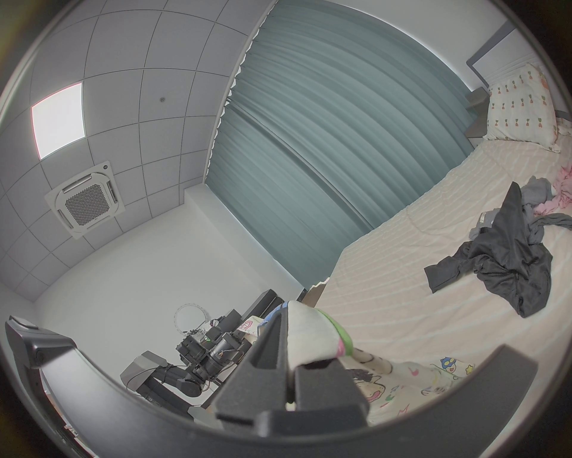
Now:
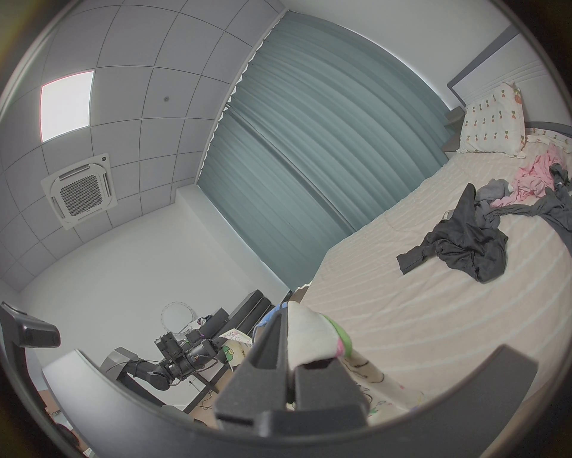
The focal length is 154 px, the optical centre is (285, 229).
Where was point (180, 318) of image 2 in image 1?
[193, 320]
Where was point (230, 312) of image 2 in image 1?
[242, 313]
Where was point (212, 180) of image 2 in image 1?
[219, 179]
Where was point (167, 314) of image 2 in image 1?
[180, 316]
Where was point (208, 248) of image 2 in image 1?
[219, 248]
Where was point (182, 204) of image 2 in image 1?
[191, 204]
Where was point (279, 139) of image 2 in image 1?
[285, 131]
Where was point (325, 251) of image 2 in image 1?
[341, 249]
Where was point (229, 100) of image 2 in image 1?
[229, 94]
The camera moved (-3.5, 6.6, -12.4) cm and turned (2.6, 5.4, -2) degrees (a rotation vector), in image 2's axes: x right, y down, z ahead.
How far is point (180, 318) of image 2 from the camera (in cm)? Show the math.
In image 1: (193, 320)
Lens distortion: too large to triangulate
Depth by eye ≈ 179.1 cm
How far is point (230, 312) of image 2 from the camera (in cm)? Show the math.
In image 1: (242, 313)
Lens distortion: too large to triangulate
Depth by eye ≈ 227.7 cm
